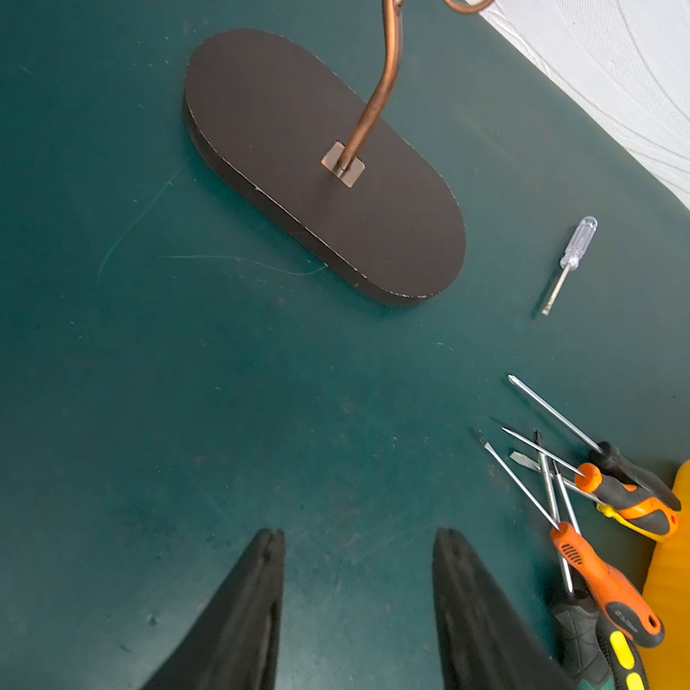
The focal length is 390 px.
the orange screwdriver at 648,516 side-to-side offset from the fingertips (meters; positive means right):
0.211
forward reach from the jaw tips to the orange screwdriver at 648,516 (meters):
0.134
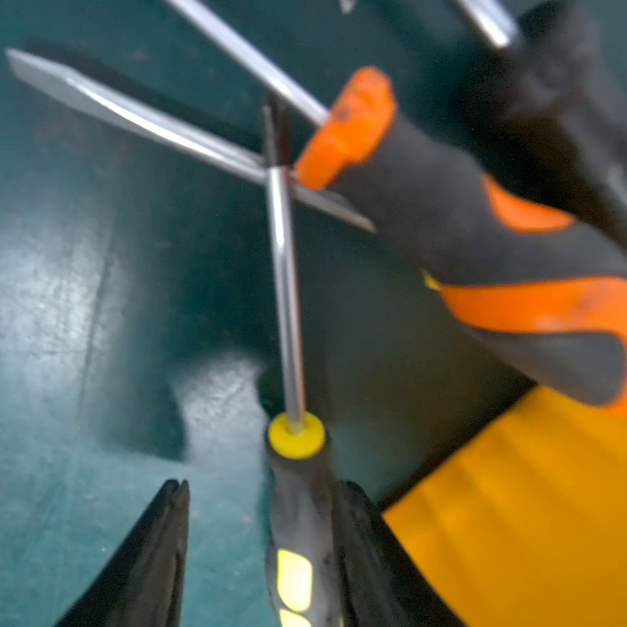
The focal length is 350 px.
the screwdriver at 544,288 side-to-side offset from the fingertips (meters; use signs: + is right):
0.049
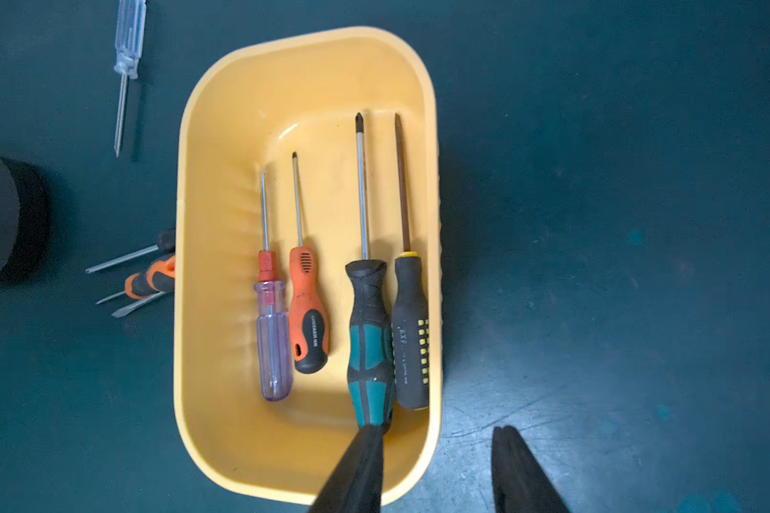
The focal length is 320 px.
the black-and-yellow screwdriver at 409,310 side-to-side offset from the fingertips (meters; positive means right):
-0.015
